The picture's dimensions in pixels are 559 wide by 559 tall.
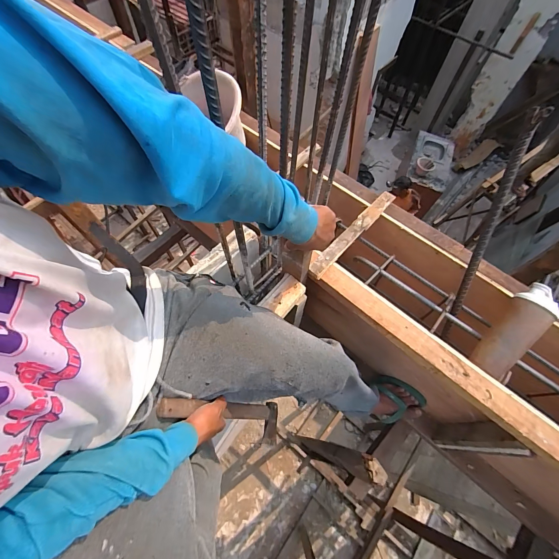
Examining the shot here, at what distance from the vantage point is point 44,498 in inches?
12.27

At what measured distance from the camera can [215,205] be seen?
1.053 feet

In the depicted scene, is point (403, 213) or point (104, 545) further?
point (403, 213)

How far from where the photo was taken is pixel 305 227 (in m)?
0.414

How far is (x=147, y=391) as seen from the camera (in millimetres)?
431

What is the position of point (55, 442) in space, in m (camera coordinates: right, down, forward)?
(-0.227, 0.166, 0.298)

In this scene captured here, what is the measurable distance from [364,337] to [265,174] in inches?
25.38

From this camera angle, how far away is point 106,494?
0.360 meters

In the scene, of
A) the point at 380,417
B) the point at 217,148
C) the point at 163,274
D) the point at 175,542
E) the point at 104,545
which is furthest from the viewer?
the point at 380,417

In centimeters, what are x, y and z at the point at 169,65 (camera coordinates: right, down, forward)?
(-11.4, -22.3, 30.5)

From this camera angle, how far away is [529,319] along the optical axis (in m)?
0.620

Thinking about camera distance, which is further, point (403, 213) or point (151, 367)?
point (403, 213)

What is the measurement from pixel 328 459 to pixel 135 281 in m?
1.100

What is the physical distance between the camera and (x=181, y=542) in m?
0.440

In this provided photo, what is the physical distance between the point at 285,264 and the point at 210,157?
416 millimetres

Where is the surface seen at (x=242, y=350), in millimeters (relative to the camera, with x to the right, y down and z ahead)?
(-63, 122, 501)

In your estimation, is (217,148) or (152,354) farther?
(152,354)

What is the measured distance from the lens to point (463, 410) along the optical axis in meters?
0.753

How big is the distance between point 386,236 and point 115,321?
26.58 inches

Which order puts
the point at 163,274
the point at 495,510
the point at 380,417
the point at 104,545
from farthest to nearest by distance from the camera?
the point at 495,510 > the point at 380,417 > the point at 163,274 > the point at 104,545

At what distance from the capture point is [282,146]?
0.413 m

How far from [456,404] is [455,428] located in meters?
0.100

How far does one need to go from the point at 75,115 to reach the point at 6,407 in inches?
8.52
